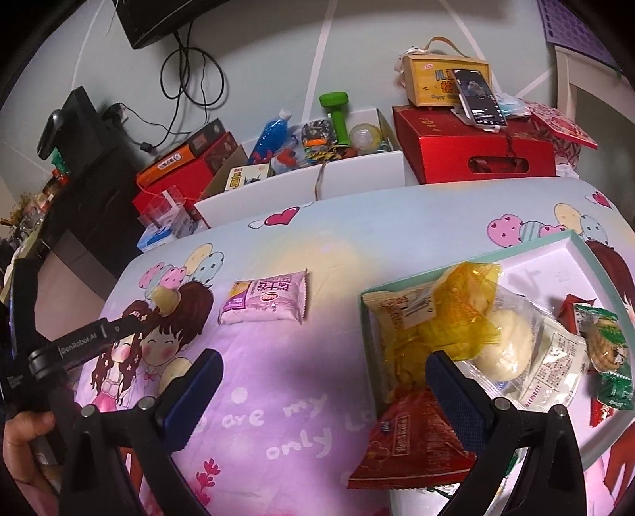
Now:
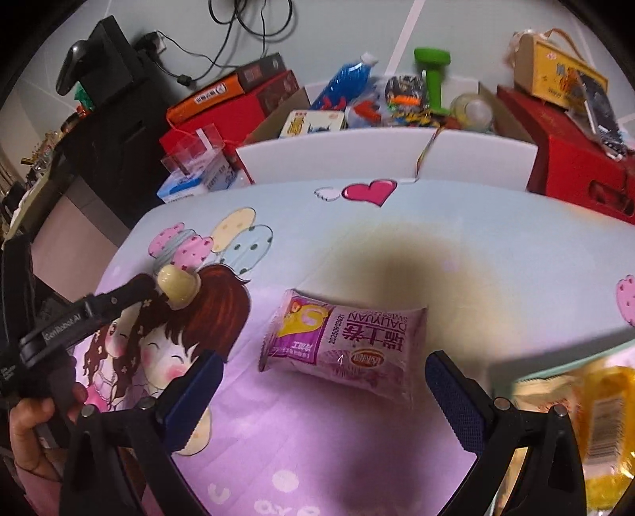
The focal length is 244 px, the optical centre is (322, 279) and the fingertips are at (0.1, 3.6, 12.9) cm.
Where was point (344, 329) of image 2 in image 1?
[258, 286]
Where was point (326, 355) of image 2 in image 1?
[249, 301]
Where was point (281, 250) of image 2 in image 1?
[229, 263]
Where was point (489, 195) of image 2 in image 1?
[365, 198]
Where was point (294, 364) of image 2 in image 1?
[236, 313]
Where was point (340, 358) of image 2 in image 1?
[256, 300]
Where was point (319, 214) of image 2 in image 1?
[250, 238]
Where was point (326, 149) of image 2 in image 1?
[255, 194]
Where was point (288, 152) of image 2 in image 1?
[231, 201]
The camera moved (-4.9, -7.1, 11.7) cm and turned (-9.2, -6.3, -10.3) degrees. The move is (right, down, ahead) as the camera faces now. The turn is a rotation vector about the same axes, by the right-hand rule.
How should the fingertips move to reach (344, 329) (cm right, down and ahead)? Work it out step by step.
Match in image 1: (258, 286)
Lens distortion: small
Corrected for the turn = (258, 286) rotated by (9.2, 6.3, 10.3) degrees = (289, 238)
Disparity in y = 238 - 329 = -91 px
Pixels from centre = 238 - 279 = -41 px
Depth = (focal length * move down - pixels from centre * move ahead) / disparity = (244 * (-7.1) - (-41) * 11.7) / (-91) = (-1732.4 - (-479.7)) / (-91) = -1252.7 / (-91) = 13.8 cm
Right of the camera = (x - centre x) * depth / focal length = (344 - 322) * 13.8 / 244 = 1.2 cm
Down from the camera = (y - centre y) * depth / focal length = (329 - 279) * 13.8 / 244 = 2.8 cm
From the fingertips = (right, down, depth) - fingertips = (1.2, 2.8, 13.8) - (0.1, 3.6, 12.9) = (1.1, -0.8, 0.9) cm
Is that point where the fingertips would close? maybe
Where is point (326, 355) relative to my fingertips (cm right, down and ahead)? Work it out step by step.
Match in image 1: (249, 301)
Lens distortion: small
Corrected for the turn = (249, 301) rotated by (9.2, 6.3, 10.3) degrees = (278, 251)
Disparity in y = 251 - 355 = -104 px
Pixels from centre = 251 - 279 = -28 px
Depth = (focal length * move down - pixels from centre * move ahead) / disparity = (244 * (-7.1) - (-28) * 11.7) / (-104) = (-1732.4 - (-327.6)) / (-104) = -1404.8 / (-104) = 13.5 cm
Right of the camera ~ 0.3 cm
Down from the camera ~ 4.4 cm
From the fingertips = (right, down, depth) - fingertips = (0.3, 4.4, 13.5) - (0.1, 3.6, 12.9) = (0.2, 0.8, 0.6) cm
Is that point where the fingertips would close? yes
